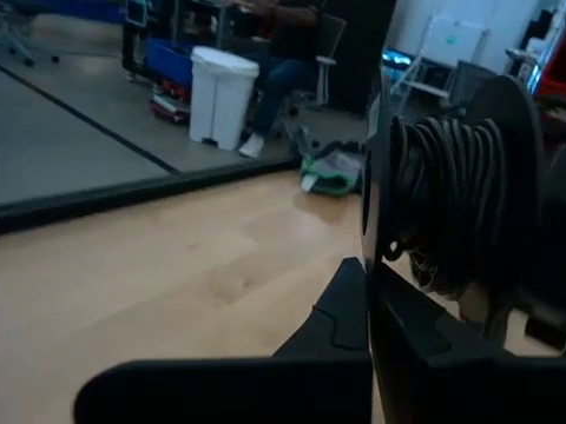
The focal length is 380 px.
tool tip to the round black two-disc spool at [376, 170]:
3.3 cm
